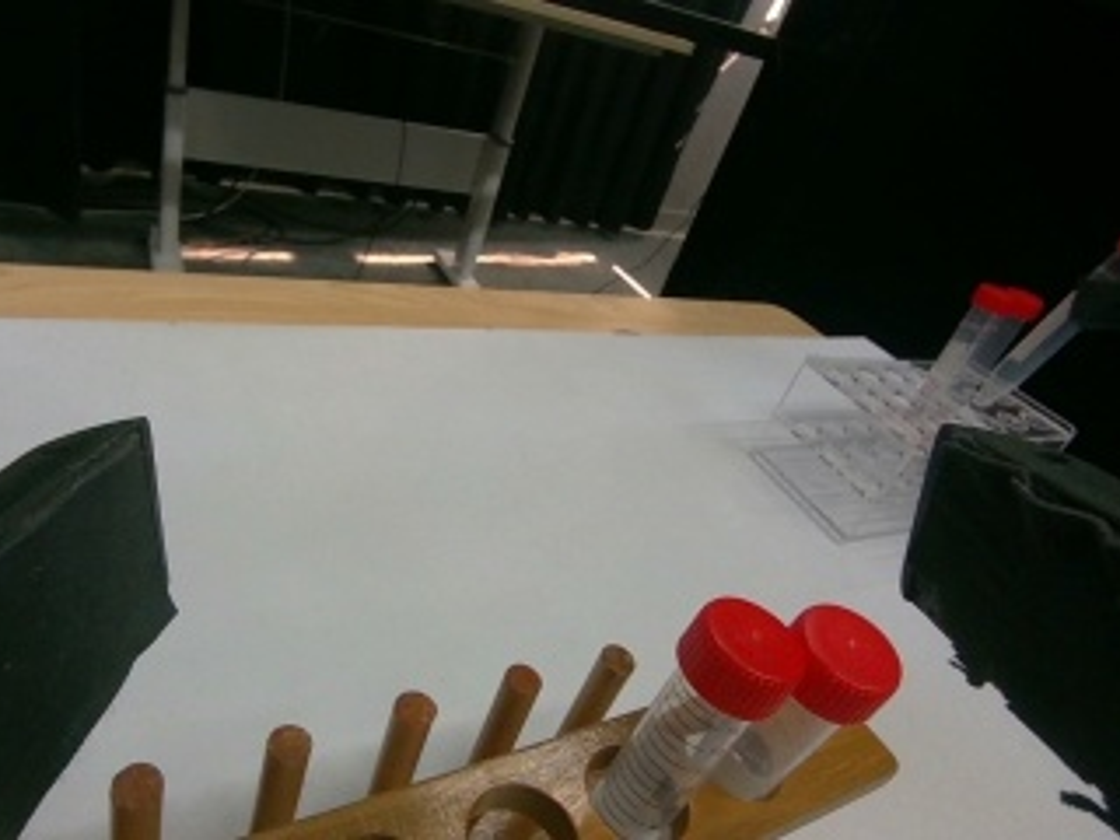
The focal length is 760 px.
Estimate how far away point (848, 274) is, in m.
1.32
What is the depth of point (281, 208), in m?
2.16
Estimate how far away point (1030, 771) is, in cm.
31.4
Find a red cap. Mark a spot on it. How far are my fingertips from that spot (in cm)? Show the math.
Where the fingertips would meet: pixel (526, 471), depth: about 11.4 cm
Red cap: pixel (743, 656), depth: about 13.6 cm
Ahead = object depth - fingertip depth = 13.6 - 11.4 = 2.2 cm
Right of the fingertips: about 4.1 cm
Down from the fingertips: about 3.5 cm
Straight-line distance = sqrt(ahead^2 + right^2 + down^2) = sqrt(2.2^2 + 4.1^2 + 3.5^2) = 5.8 cm
